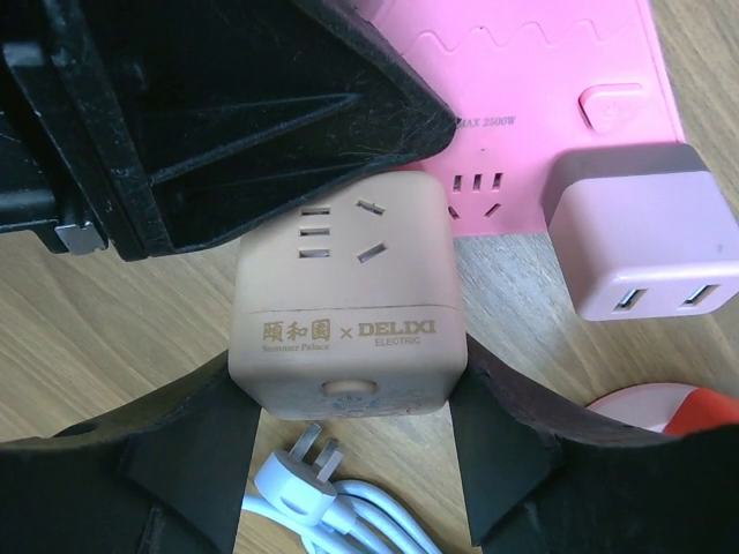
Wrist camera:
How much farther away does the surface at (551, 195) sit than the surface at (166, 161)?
It's 5.8 centimeters farther away.
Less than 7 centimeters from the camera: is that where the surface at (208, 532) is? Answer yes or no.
No
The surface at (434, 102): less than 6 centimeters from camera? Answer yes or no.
No
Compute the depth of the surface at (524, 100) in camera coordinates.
Roughly 12.3 centimeters.
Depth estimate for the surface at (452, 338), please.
Depth: 10.6 centimeters.
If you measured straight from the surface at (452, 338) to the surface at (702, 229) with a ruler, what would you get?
Roughly 7.3 centimeters.
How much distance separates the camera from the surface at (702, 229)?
Approximately 11.6 centimeters.
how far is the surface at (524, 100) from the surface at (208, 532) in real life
Close to 13.0 centimeters.
